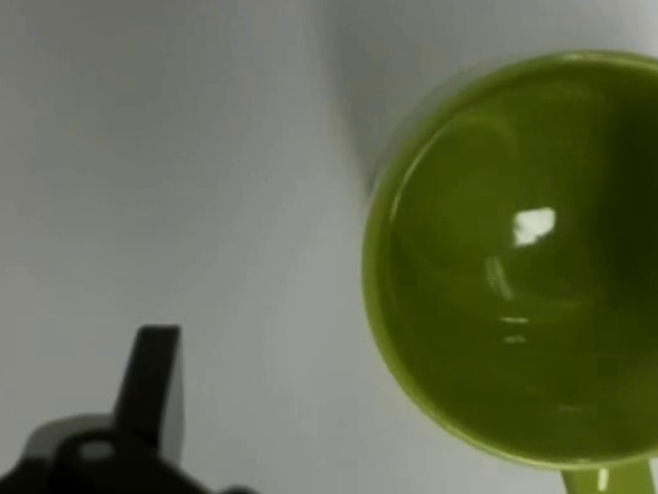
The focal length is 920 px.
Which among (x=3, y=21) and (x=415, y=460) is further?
(x=415, y=460)

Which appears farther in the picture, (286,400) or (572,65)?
(286,400)

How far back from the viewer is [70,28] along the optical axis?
10.77 inches

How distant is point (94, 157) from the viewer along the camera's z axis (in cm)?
28.2

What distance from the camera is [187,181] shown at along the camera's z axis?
28.2 centimetres

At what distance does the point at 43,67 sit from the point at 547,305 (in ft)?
0.55

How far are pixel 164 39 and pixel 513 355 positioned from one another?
13.7cm

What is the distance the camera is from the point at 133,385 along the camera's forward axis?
0.13m

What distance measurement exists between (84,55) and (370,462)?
15.7 centimetres

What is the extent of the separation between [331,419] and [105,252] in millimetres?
90

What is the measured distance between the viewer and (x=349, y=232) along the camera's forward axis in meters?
0.28

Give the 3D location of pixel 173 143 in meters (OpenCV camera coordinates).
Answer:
(-0.048, -0.032, 0.280)

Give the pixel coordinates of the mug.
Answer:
(570, 261)

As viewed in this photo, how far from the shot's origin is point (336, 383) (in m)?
0.29

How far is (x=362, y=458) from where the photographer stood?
0.30 meters

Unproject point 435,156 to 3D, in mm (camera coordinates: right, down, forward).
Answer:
(31, -27, 272)

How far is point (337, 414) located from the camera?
0.973ft

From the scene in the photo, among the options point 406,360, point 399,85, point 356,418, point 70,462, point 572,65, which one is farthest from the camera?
point 356,418
